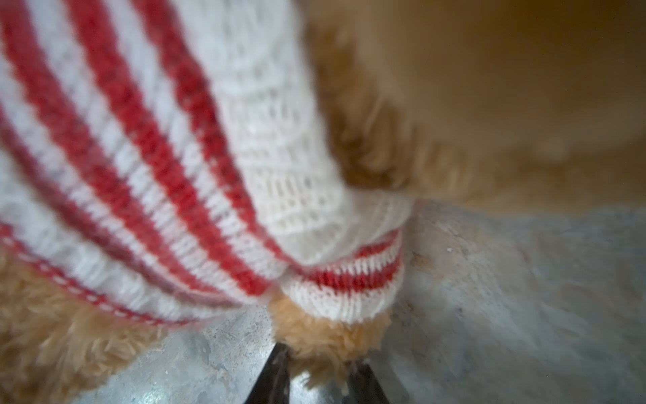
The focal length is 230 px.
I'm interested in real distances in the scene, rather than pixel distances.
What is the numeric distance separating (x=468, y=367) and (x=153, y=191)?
0.377 ft

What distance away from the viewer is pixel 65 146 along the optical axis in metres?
0.04

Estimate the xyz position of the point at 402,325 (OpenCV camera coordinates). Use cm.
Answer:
(3.9, 4.3, 9.7)

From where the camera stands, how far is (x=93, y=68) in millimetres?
40

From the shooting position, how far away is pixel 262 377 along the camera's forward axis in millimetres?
70

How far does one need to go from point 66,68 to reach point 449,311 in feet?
0.41

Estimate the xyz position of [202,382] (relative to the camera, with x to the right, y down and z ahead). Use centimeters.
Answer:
(-6.1, 8.6, 12.7)

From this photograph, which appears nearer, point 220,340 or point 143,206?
point 143,206

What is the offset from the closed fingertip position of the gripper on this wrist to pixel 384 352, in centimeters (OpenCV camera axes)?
(3.3, 0.4, 0.3)

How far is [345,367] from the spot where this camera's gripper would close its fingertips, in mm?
23

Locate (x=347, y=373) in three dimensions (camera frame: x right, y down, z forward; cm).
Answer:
(1.2, 4.8, 7.4)

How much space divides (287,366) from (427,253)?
2.80 inches

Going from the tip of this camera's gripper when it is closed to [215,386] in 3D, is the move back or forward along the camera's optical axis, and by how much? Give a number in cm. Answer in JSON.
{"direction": "forward", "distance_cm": 2.9}

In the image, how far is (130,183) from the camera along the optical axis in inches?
1.75

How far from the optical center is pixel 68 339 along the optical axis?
6.3cm

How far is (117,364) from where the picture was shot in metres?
0.07

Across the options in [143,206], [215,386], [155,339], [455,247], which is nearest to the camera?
[143,206]

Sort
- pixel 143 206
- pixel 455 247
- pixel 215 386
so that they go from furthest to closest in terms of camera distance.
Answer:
pixel 215 386, pixel 455 247, pixel 143 206

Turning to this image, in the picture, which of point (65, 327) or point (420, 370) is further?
point (420, 370)

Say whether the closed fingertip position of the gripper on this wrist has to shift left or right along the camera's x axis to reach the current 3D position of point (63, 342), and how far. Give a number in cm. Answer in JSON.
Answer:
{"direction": "left", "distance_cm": 6.7}

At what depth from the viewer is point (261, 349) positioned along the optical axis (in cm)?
11.8

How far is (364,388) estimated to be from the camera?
0.212 feet

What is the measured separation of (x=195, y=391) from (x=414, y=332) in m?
0.12

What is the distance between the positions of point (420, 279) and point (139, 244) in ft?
0.33

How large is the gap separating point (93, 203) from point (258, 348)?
0.330 feet

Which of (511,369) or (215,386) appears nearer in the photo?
(511,369)

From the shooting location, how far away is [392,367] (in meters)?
0.10
